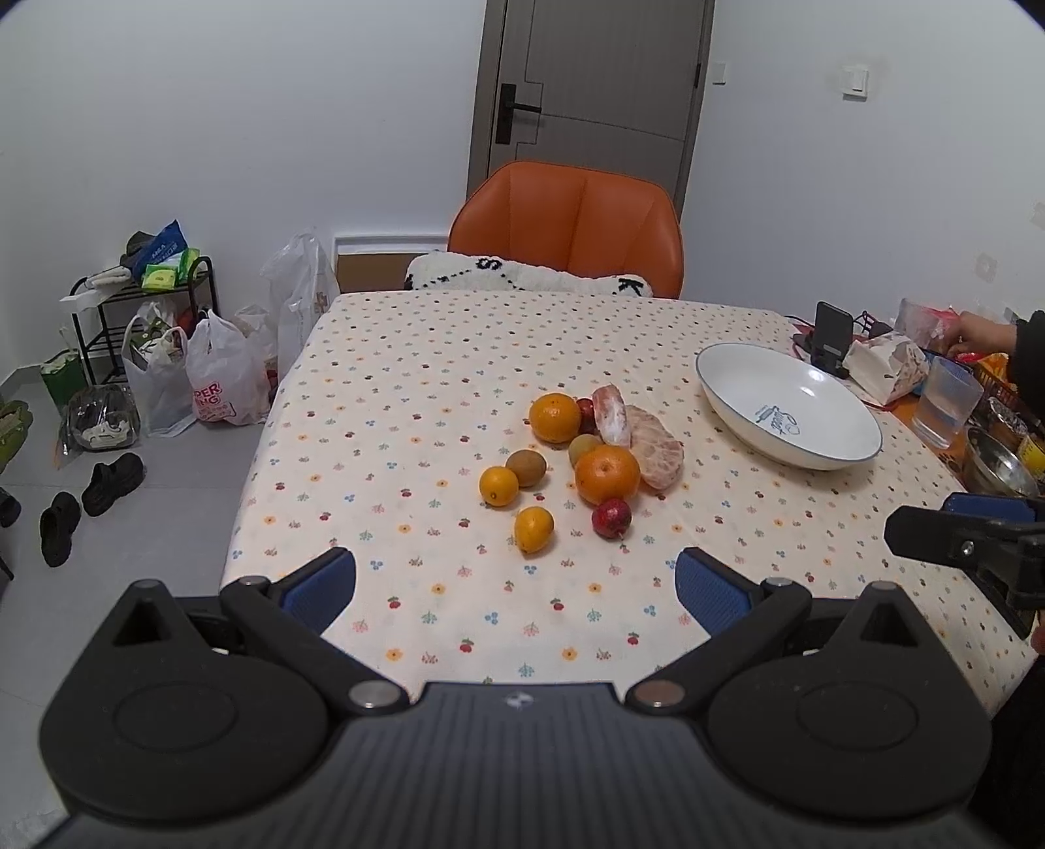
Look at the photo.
> If the camera image is displayed rotated a half-turn, which side, left or right, would the peeled citrus segment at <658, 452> be on relative to the small orange fruit at <498, 484>?
Left.
> From the camera's view, which of the two is not the rightmost: the small orange fruit at <498, 484> or the peeled citrus segment?
The small orange fruit.
